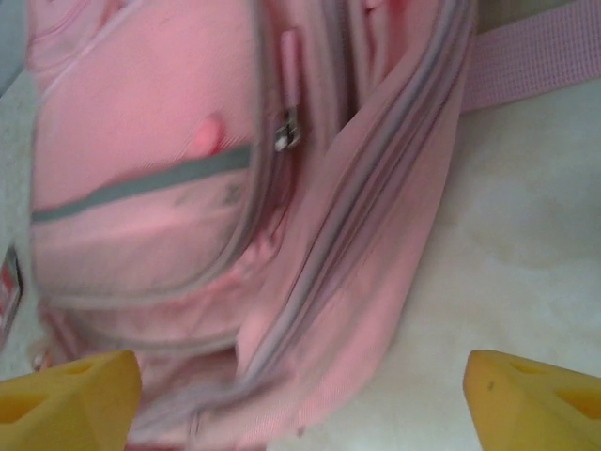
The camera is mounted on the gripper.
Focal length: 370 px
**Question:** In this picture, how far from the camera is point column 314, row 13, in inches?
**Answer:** 5.0 in or so.

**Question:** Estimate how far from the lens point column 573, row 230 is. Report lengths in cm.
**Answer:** Close to 12.1 cm.

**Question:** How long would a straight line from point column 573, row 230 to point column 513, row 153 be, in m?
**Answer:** Around 0.033 m, point to point.

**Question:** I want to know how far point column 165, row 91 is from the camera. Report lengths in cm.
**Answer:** It's about 17.1 cm away.

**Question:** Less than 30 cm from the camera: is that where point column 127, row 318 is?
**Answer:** Yes

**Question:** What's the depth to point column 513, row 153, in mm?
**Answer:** That's 132 mm.

